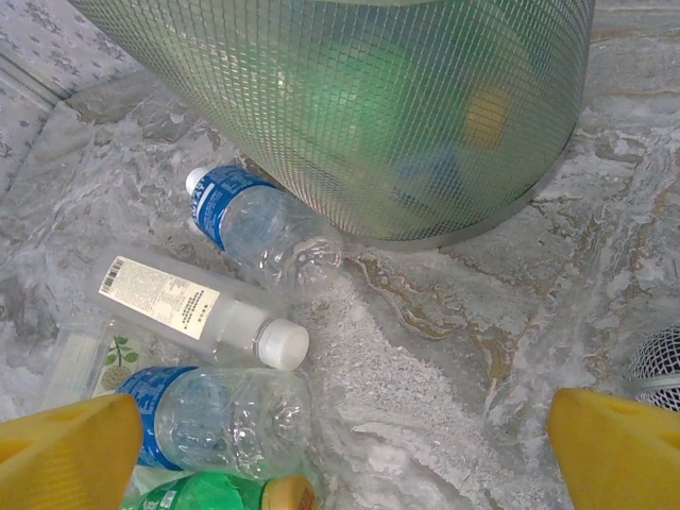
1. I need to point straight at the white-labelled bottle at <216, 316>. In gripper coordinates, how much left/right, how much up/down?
7.9 centimeters to the left / 7.4 centimeters down
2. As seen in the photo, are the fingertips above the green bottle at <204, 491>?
yes
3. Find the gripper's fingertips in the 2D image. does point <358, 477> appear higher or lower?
lower
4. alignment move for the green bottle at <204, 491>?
7.7 centimeters to the left / 14.6 centimeters down
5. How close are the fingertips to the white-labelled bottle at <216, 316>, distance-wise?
approximately 18.6 centimeters
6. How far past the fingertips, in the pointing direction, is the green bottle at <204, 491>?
approximately 8.3 centimeters
